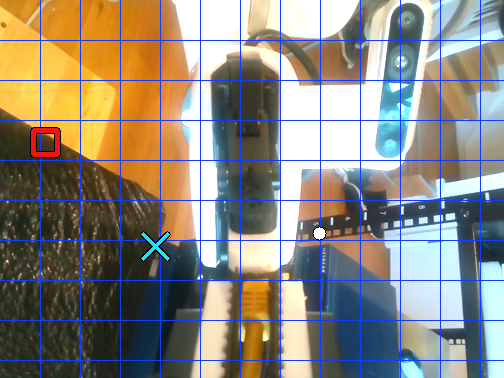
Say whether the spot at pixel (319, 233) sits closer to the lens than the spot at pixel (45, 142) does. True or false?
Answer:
false
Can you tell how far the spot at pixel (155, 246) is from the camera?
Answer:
0.651 m
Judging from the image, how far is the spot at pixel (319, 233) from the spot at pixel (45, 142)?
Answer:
0.338 m
